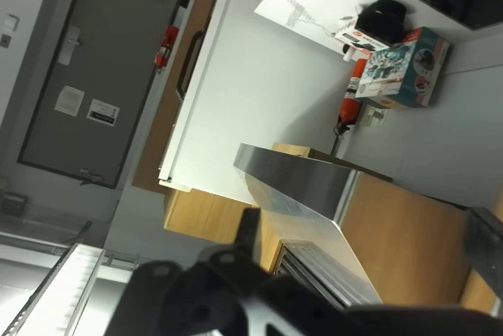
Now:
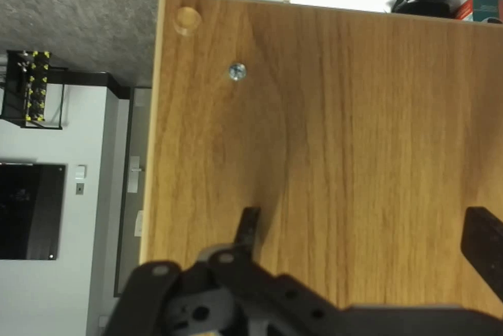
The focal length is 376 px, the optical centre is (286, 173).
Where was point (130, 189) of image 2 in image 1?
[61, 60]
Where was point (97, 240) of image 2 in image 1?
[13, 101]
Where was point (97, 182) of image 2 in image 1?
[27, 41]
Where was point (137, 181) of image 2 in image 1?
[71, 54]
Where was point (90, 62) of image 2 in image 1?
out of view
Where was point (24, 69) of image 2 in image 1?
out of view
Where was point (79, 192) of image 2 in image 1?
[3, 44]
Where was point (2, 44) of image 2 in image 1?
out of view
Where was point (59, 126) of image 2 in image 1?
out of view
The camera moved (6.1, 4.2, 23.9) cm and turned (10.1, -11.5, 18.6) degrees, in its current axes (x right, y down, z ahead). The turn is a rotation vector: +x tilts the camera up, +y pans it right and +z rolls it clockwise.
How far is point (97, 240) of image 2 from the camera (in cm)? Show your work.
Same point in image 1: (13, 101)
Lens distortion: small
Without the rotation = (13, 101) rotated by (-10.1, 11.5, -18.6) degrees = (116, 240)
Disparity in x = 116 - 97 = 19 px
Pixels from centre = 116 - 286 = -170 px
Depth = (focal length * move right - pixels from centre * move ahead) / disparity = (376 * 6.1 - (-170) * 23.9) / 19 = (2293.6 - (-4063)) / 19 = 6356.6 / 19 = 334.6 cm
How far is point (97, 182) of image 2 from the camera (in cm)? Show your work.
Same point in image 1: (27, 41)
Lens distortion: small
Without the rotation = (27, 41) rotated by (-10.1, 11.5, -18.6) degrees = (116, 186)
Disparity in x = 116 - 97 = 19 px
Pixels from centre = 116 - 286 = -170 px
Depth = (focal length * move right - pixels from centre * move ahead) / disparity = (376 * 6.1 - (-170) * 23.9) / 19 = (2293.6 - (-4063)) / 19 = 6356.6 / 19 = 334.6 cm
